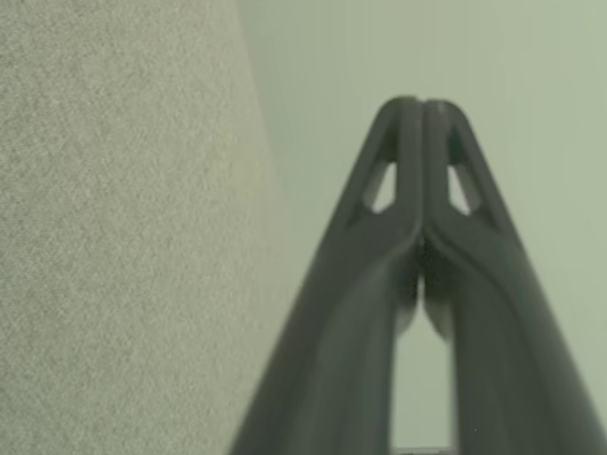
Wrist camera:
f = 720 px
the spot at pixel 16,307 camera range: 10.3 inches.
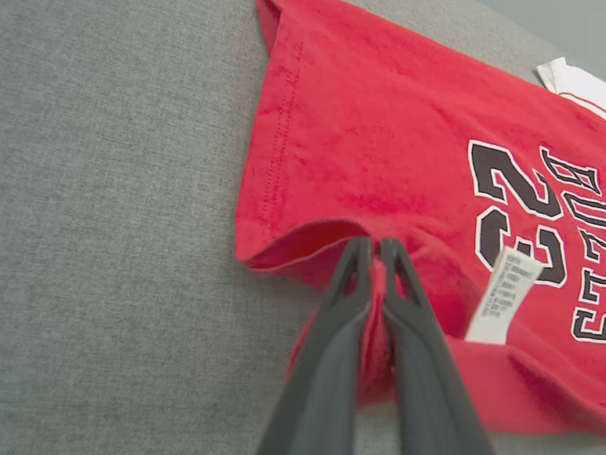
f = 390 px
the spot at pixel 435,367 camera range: 2.6 inches.
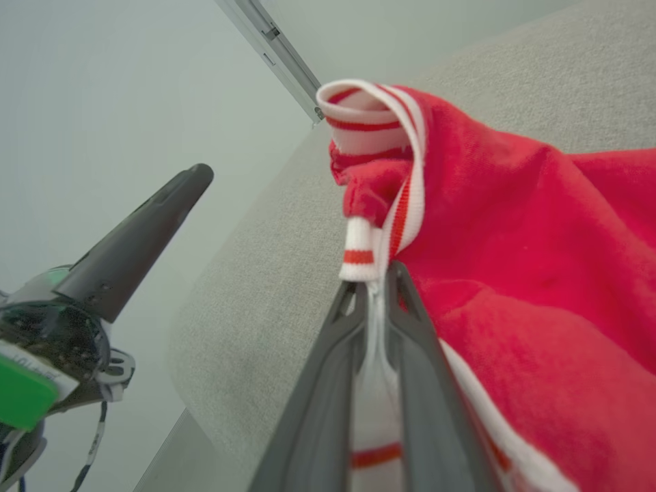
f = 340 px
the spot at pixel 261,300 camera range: 12.5 inches.
